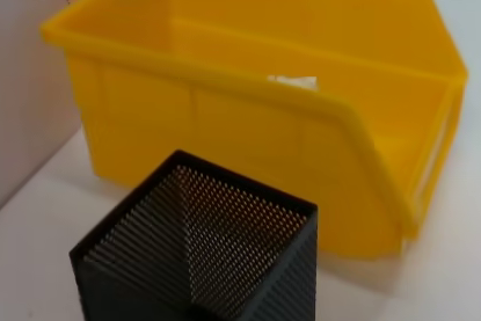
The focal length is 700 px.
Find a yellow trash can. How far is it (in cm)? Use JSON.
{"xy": [173, 6], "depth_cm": 51.7}
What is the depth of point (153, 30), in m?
0.502
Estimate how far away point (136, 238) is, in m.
0.308
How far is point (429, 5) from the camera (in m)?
0.435
